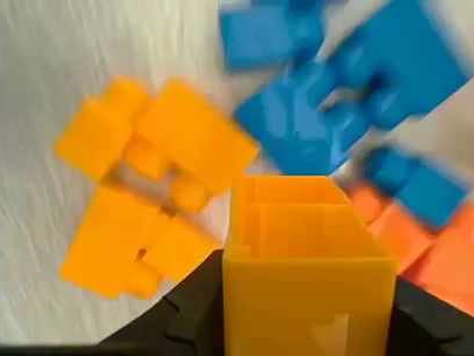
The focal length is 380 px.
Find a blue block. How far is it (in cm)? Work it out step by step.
Pixel: (272, 33)
Edge pixels: (223, 42), (323, 26)
Size in pixels = √((323 − 223)² + (42 − 26)²) = 101 px
True size ≈ 5.6 cm
Distance from the camera = focal length × true size ÷ size in pixels = 380 × 5.6 ÷ 101 = 21.1 cm
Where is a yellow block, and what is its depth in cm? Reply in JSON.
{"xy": [309, 267], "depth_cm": 6.7}
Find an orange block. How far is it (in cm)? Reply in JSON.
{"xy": [397, 228], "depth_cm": 22.8}
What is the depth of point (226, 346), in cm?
7.4
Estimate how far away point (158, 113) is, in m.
0.208
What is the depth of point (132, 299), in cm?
26.6
